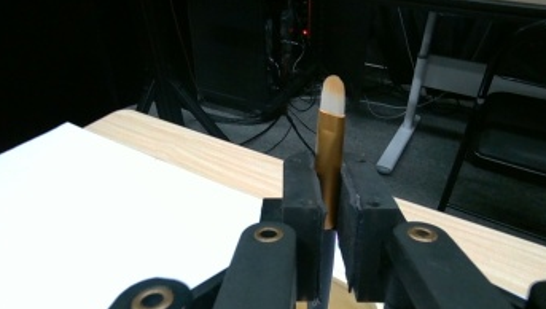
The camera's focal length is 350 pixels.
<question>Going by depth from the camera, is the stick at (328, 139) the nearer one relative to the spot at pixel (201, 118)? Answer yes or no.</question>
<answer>yes</answer>
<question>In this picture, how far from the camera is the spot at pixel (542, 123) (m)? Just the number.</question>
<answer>0.920</answer>
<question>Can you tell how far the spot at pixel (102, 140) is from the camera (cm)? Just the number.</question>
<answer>53.7</answer>
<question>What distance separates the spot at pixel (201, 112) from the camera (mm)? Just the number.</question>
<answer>1624</answer>
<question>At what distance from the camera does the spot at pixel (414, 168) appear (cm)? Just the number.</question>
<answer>146.0</answer>
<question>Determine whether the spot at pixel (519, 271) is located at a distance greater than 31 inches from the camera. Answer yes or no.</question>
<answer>no</answer>
